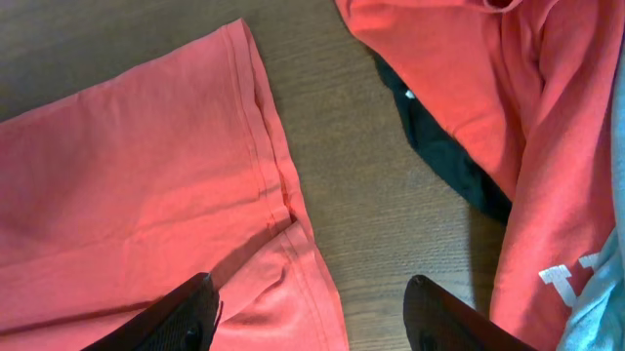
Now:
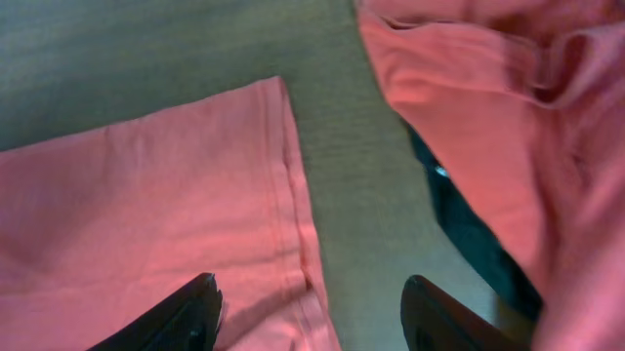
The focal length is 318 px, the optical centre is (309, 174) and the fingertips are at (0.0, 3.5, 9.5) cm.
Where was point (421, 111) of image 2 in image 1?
[384, 36]
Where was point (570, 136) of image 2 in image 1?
[528, 38]
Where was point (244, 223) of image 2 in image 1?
[226, 169]
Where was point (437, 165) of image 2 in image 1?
[404, 87]
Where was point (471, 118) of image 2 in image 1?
[432, 36]
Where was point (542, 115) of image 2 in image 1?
[501, 23]
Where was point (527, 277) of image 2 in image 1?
[495, 182]
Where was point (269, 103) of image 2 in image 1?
[235, 48]
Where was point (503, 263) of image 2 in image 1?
[472, 173]
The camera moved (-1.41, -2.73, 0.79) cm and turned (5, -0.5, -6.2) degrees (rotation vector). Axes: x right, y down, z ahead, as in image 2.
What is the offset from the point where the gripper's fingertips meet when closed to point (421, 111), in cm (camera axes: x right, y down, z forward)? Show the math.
In image 1: (384, 36)
Lens distortion: small
Corrected for the turn = (384, 36) rotated by (-5, 0.5, 6.2) degrees = (397, 76)
Disparity in y = 76 − 111 = -35 px
Pixels from centre = 76 − 174 = -98 px
Depth = (focal length × move down − pixels from centre × move ahead) / disparity = (318 × (-2.73) − (-98) × 0.79) / (-35) = (-868.14 − (-77.42)) / (-35) = -790.72 / (-35) = 22.6 cm
Right of the camera = (x − centre x) × depth / focal length = (421 − 309) × 22.6 / 318 = 8.0 cm
Down from the camera = (y − centre y) × depth / focal length = (111 − 174) × 22.6 / 318 = -4.5 cm
From the fingertips = (right, down, depth) − fingertips = (8.0, -4.5, 22.6) − (0.0, 3.5, 9.5) = (8.0, -8.0, 13.1) cm
Between the fingers? no
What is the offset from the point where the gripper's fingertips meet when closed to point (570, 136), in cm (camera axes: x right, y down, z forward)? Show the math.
In image 1: (528, 38)
Lens distortion: small
Corrected for the turn = (528, 38) rotated by (-5, 0.5, 6.2) degrees = (537, 93)
Disparity in y = 93 − 136 = -43 px
Pixels from centre = 93 − 174 = -81 px
Depth = (focal length × move down − pixels from centre × move ahead) / disparity = (318 × (-2.73) − (-81) × 0.79) / (-43) = (-868.14 − (-63.99)) / (-43) = -804.15 / (-43) = 18.7 cm
Right of the camera ≈ 15.6 cm
Down from the camera ≈ -2.3 cm
From the fingertips = (right, down, depth) − fingertips = (15.6, -2.3, 18.7) − (0.0, 3.5, 9.5) = (15.6, -5.8, 9.2) cm
Between the fingers? no
